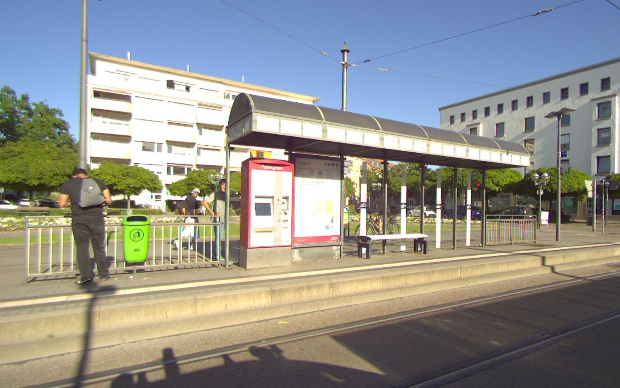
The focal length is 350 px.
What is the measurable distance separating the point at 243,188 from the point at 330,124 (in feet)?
6.27

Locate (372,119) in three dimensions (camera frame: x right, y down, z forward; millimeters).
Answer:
(1212, -1389, 6804)

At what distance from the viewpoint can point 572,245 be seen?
9.95 meters

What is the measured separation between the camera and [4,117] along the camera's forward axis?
58073 millimetres

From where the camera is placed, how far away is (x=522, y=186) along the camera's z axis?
37651mm

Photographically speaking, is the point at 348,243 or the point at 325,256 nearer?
the point at 325,256

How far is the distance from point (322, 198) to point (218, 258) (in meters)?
2.52

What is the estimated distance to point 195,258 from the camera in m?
7.44

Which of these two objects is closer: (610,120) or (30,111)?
(610,120)

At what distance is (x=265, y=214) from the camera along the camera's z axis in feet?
21.0

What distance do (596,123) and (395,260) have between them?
47.3 meters

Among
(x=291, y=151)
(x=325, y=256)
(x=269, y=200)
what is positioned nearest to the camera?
(x=269, y=200)

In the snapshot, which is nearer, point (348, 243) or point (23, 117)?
point (348, 243)

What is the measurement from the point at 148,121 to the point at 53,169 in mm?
20524

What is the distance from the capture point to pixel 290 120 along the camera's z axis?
18.8ft

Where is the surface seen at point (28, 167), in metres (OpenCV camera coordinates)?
(-20.77, -1.91, 26.19)

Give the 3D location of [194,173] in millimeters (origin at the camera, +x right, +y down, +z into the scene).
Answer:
(-11174, -1855, 33805)

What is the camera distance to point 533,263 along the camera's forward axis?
7.97 meters

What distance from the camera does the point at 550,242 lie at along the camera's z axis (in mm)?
10820

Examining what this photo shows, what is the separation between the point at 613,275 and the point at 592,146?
43563mm

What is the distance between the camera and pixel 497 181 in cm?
3990

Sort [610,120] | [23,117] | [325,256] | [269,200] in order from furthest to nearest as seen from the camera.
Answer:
1. [23,117]
2. [610,120]
3. [325,256]
4. [269,200]

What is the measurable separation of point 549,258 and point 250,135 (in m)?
7.76
